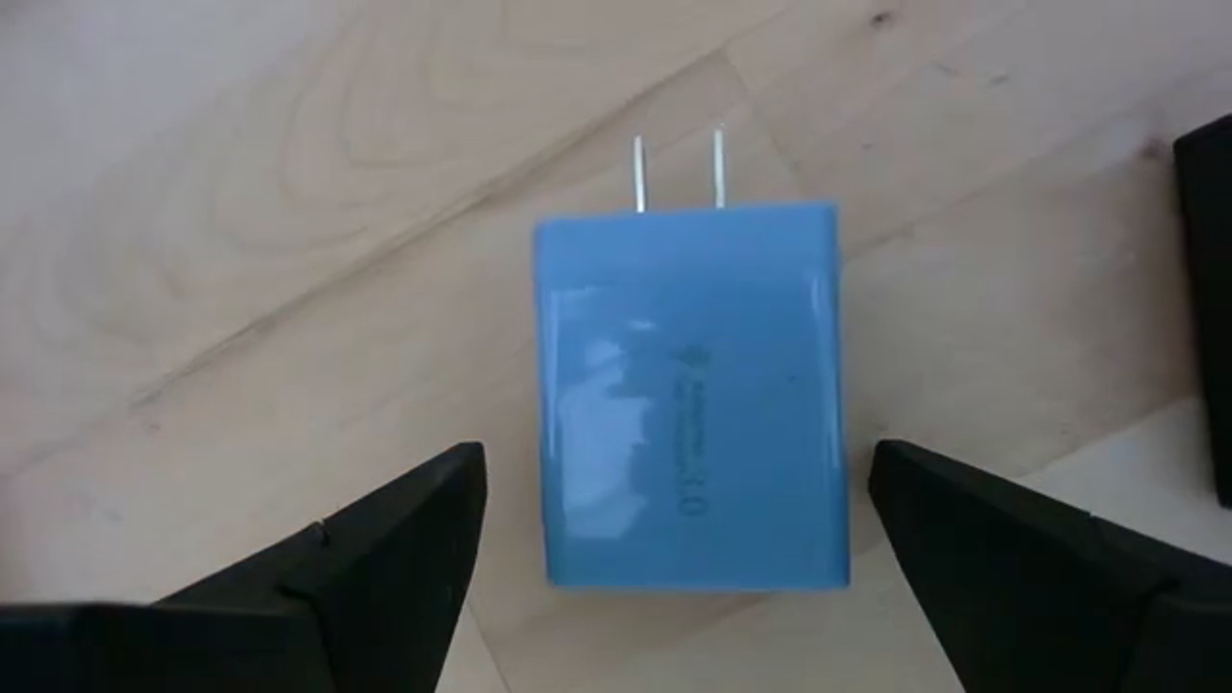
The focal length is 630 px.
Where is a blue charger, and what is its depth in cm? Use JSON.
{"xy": [686, 297], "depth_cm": 9.1}
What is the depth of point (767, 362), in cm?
8.9
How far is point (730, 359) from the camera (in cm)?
9.0
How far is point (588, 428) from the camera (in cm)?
9.2
